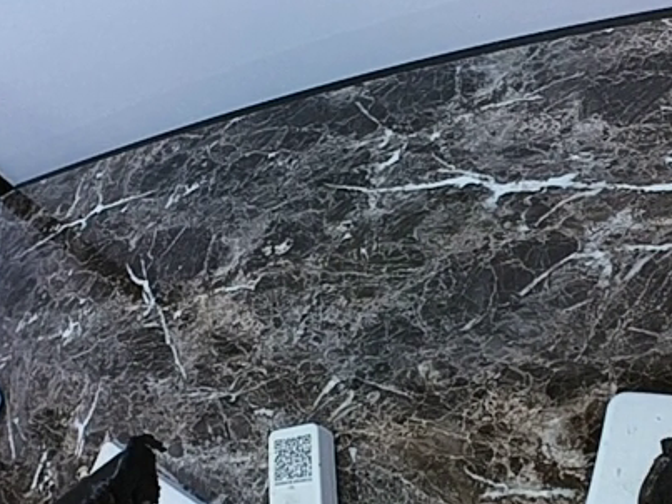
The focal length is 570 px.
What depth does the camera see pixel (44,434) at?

~0.478m.

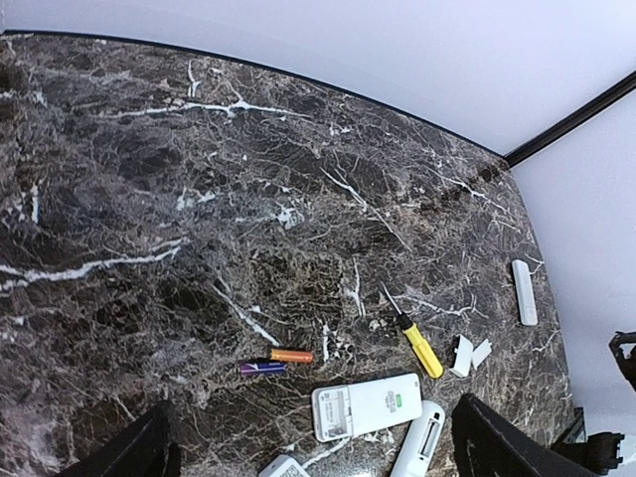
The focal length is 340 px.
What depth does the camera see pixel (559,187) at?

~0.743m.

